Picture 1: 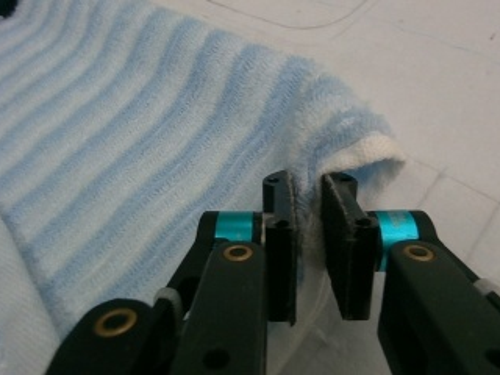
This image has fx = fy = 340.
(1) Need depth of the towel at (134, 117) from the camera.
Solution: about 150 mm
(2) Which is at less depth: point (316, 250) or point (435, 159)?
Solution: point (316, 250)
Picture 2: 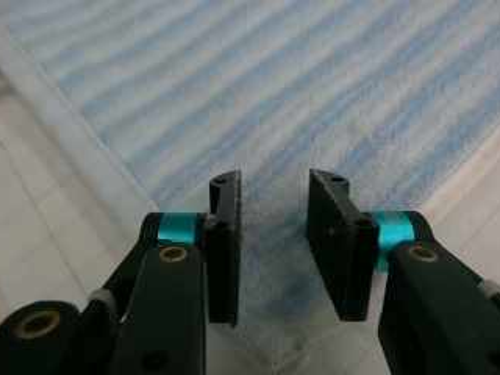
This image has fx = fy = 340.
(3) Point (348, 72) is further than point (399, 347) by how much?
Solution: about 83 mm
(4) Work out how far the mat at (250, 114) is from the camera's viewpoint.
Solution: about 140 mm
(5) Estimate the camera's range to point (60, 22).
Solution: about 186 mm
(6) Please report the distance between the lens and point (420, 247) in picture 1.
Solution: about 65 mm
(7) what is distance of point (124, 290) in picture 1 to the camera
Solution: about 112 mm
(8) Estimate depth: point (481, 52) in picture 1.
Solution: about 132 mm
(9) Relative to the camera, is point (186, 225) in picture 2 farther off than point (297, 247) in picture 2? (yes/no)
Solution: no
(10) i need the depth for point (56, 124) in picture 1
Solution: about 158 mm
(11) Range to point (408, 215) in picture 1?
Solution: about 74 mm
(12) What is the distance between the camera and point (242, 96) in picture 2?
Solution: about 146 mm
